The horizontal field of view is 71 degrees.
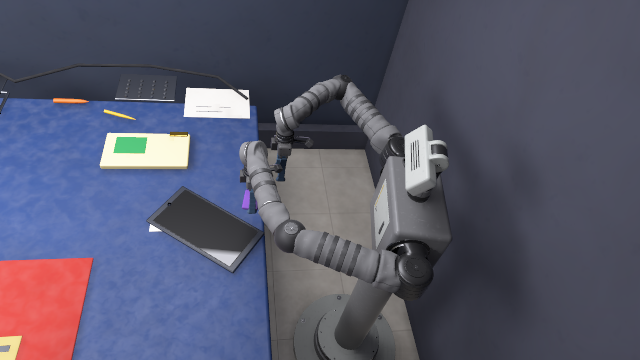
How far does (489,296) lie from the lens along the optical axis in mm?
1737

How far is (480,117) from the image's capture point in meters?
1.797

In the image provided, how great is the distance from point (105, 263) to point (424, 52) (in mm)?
1777

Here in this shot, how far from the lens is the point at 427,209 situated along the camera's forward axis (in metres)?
1.347

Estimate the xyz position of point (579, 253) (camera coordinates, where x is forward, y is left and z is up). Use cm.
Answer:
(128.9, -75.0, -21.2)

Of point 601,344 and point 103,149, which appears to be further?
point 103,149

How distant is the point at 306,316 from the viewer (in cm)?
238.9

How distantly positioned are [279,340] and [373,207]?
1119 millimetres

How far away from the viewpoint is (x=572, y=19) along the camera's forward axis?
131.4cm

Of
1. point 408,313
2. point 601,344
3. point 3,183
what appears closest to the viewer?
point 601,344

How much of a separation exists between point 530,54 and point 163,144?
1.522 m

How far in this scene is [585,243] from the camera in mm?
1267

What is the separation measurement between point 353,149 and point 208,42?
130.0cm

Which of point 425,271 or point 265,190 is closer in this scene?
point 425,271

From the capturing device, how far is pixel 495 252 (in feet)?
5.568

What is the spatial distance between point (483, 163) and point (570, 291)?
0.609 m

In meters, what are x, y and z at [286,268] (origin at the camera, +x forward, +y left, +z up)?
(2.606, 0.196, -0.517)

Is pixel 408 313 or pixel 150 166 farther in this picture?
pixel 408 313

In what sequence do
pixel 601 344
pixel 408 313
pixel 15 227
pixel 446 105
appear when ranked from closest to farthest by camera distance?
pixel 601 344, pixel 15 227, pixel 446 105, pixel 408 313

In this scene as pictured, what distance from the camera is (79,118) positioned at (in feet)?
6.777

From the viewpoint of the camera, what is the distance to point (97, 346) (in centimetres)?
144.8

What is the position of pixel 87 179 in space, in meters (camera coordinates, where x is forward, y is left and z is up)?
(1.857, 0.968, 0.002)

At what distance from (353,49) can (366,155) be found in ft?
2.799
